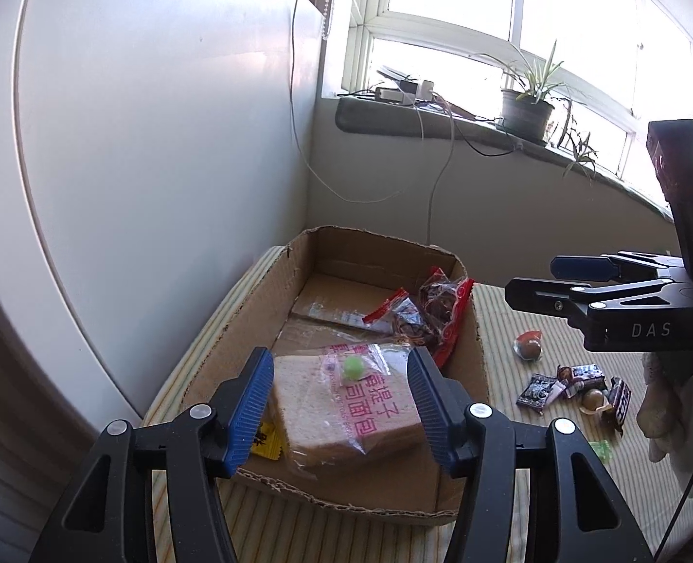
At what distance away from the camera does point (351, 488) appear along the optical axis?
16.1cm

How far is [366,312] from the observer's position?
11.89 inches

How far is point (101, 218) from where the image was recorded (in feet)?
0.440

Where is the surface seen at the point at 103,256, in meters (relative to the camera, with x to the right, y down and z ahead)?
(-0.152, -0.015, 0.142)

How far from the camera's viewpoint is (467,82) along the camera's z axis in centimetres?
108.3

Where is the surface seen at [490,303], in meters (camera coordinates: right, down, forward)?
(0.182, 0.028, 0.346)

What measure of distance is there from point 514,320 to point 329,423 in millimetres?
270

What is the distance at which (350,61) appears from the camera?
104.4 centimetres

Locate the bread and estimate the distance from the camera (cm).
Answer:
(346, 405), 17.4 cm

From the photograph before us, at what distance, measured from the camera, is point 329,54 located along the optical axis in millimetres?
543

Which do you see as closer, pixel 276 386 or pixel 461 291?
pixel 276 386

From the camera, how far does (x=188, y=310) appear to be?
0.870 feet

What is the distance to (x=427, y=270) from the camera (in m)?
0.321

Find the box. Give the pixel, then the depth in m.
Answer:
(257, 307), 0.225 m

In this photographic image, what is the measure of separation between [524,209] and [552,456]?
72.6cm

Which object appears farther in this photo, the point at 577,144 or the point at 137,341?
the point at 577,144

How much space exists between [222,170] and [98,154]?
0.566 feet

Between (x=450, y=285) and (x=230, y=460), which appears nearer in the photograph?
(x=230, y=460)

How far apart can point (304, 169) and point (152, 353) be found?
0.509 m
